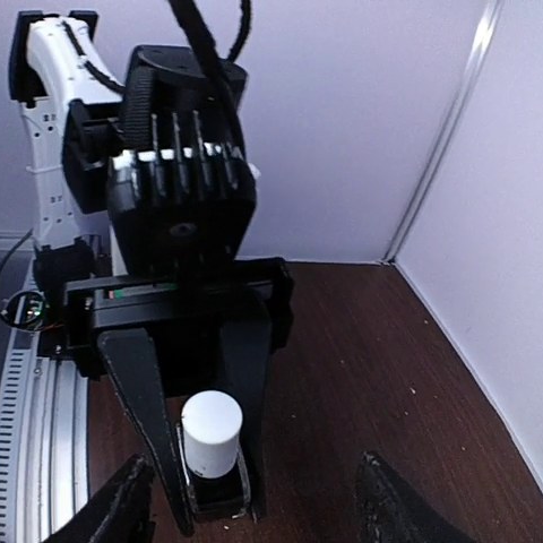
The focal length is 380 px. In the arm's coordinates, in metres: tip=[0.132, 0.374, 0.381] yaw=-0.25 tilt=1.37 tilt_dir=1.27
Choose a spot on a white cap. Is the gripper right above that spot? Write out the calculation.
White cap: pixel (212, 417)
Going straight down, the gripper lands at: (235, 506)
Gap right in the image ≈ -0.013 m
Gap up in the image ≈ 0.010 m
Image right, in the arm's axes = (cos(yaw), sin(yaw)) = (cos(-0.25), sin(-0.25)) = (0.969, -0.247)
Image up, in the arm's axes = (-sin(yaw), cos(yaw)) = (0.247, 0.969)
Move = gap right × image right + gap up × image up = -0.013 × (0.969, -0.247) + 0.010 × (0.247, 0.969) = (-0.010, 0.013) m
New position = tip + move = (0.132, 0.374) + (-0.010, 0.013) = (0.122, 0.387) m
Distance to move = √((-0.010)² + 0.013²) = 0.016 m
Lined up (within 0.02 m)? 0.016 < 0.02, so yes
